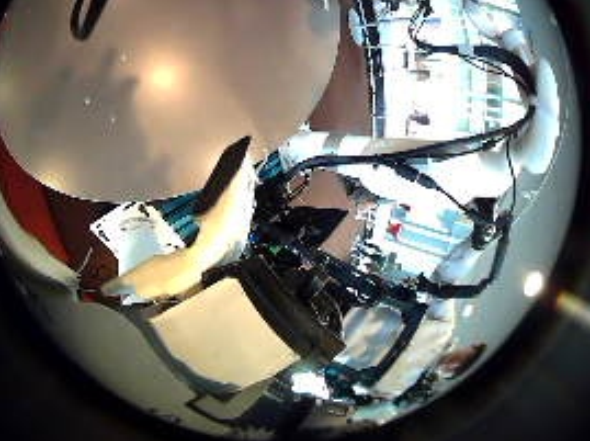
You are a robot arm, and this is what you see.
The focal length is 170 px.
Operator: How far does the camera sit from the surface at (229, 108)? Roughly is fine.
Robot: about 8 in
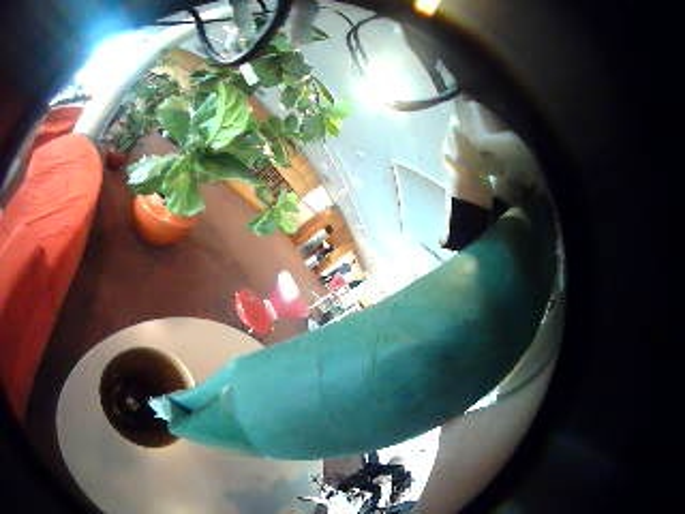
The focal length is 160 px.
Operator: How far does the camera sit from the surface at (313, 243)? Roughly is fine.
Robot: about 286 in
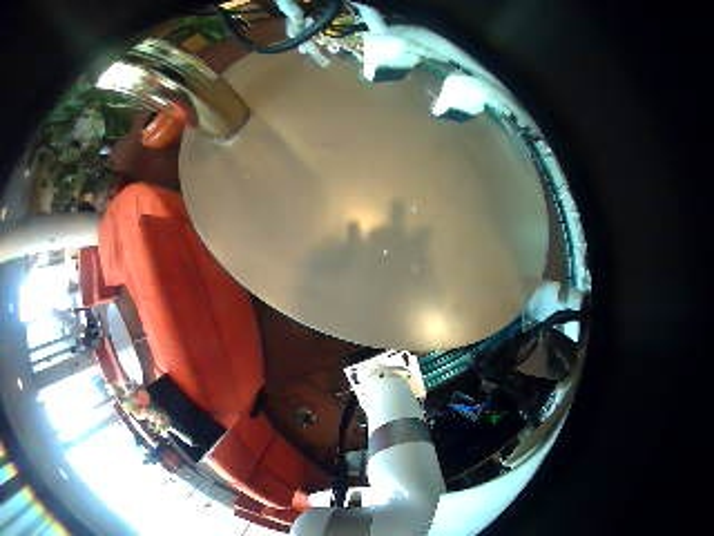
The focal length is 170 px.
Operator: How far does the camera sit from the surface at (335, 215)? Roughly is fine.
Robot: about 8 in
